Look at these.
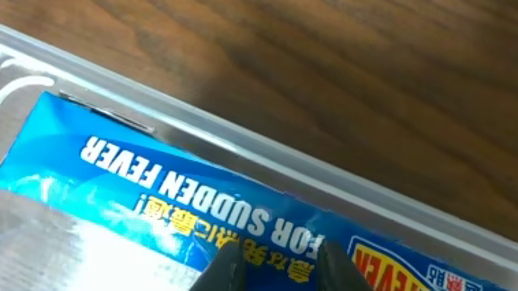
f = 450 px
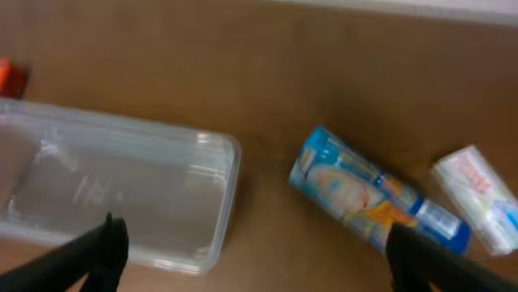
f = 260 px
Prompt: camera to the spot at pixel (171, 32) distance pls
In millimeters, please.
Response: ~464mm

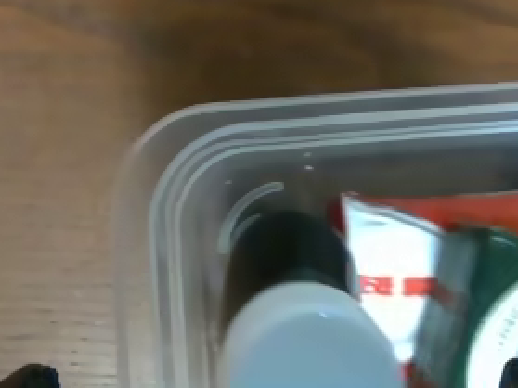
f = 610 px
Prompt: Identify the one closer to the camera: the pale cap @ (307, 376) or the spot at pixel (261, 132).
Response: The pale cap @ (307, 376)

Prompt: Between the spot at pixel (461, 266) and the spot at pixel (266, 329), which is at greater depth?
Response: The spot at pixel (461, 266)

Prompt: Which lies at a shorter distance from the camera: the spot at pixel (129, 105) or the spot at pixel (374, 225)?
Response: The spot at pixel (374, 225)

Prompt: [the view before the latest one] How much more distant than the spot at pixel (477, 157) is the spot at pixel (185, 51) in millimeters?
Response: ~107mm

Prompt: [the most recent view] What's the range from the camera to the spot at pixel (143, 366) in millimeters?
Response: ~211mm

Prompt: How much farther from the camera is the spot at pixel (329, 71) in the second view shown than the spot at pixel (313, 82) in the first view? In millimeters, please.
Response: 227mm

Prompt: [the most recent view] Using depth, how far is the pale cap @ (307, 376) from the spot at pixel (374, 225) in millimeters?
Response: ~89mm

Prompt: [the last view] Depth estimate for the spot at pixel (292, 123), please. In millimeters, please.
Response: ~213mm

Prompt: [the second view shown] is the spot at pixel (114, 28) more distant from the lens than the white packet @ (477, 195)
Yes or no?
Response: Yes

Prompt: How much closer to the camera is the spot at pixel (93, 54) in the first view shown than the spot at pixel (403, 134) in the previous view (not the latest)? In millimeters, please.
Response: 172mm

